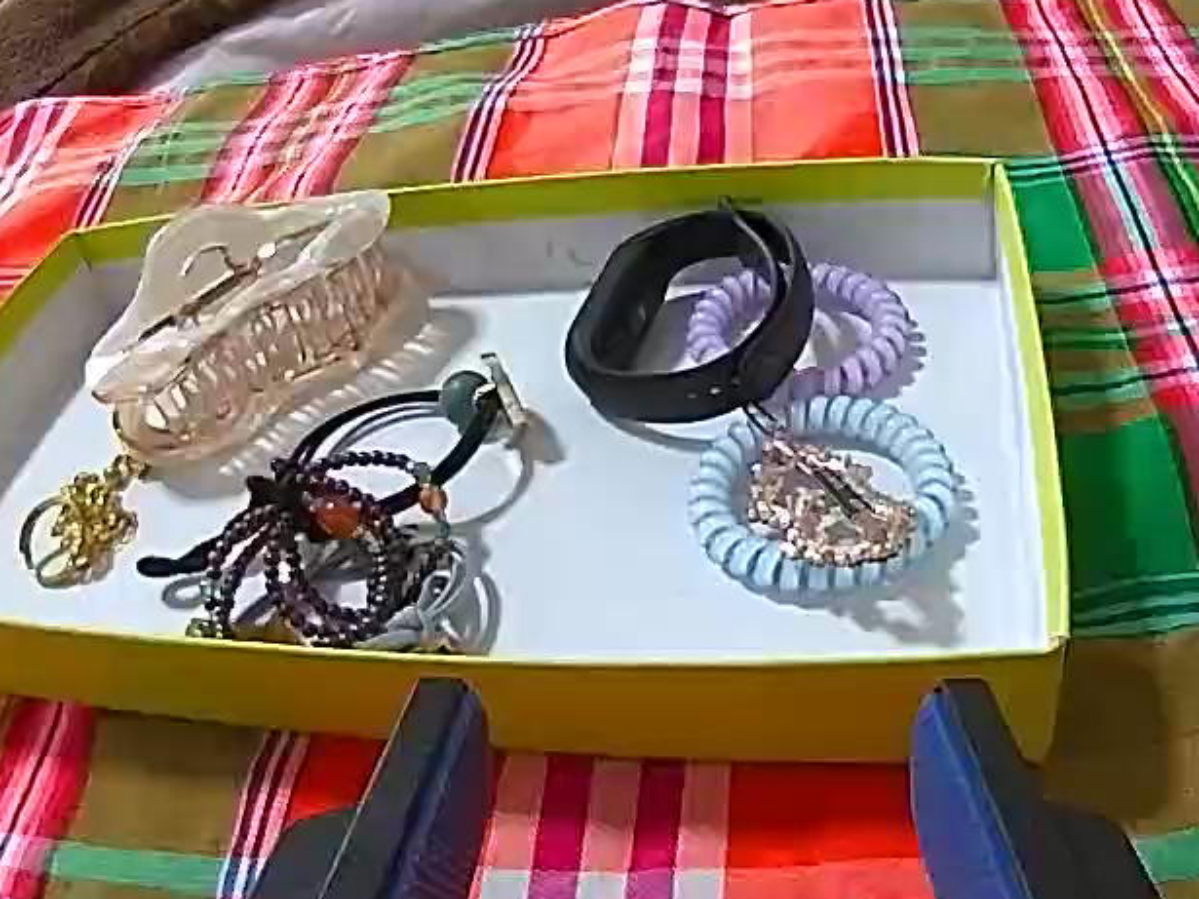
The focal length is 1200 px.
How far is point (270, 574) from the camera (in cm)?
23.5
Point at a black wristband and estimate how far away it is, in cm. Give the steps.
Position in the image: (628, 287)
Endpoints: (565, 345), (811, 292)
Apparent size = sqrt((811 - 565)**2 + (345 - 292)**2) = 252 px
Real size ~ 5.8 cm
Depth = focal length * real size / apparent size = 1200 * 5.8 / 252 = 27.6 cm
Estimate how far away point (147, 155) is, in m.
0.430
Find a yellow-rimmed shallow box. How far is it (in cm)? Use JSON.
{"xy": [585, 595], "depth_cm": 24.2}
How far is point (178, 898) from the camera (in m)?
0.201
